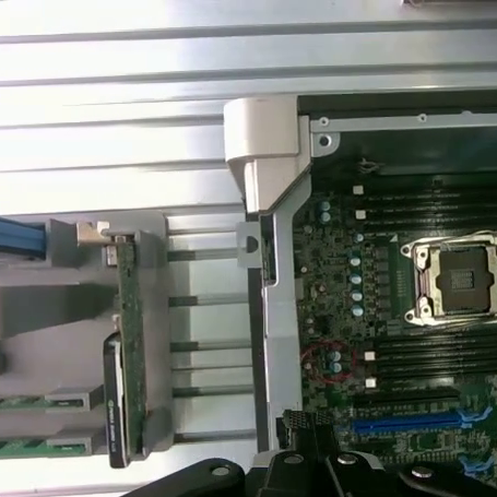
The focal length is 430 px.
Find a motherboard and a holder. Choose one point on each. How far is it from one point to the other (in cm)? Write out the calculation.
Motherboard: pixel (377, 328), depth ~ 36.3 cm
Holder: pixel (18, 317), depth ~ 24.9 cm
Offset across the image ~ 23.4 cm
Depth offset = 36.3 - 24.9 = 11.4 cm
Straight-line distance = sqrt(offset across the image**2 + depth offset**2) = sqrt(23.4**2 + 11.4**2) = 26.0 cm
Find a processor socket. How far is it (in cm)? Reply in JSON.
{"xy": [462, 280], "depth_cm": 36.4}
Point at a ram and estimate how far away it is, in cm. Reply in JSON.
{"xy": [20, 404], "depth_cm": 34.7}
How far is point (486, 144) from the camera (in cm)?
28.8
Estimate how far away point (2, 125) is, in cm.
37.8
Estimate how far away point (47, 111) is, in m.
0.380
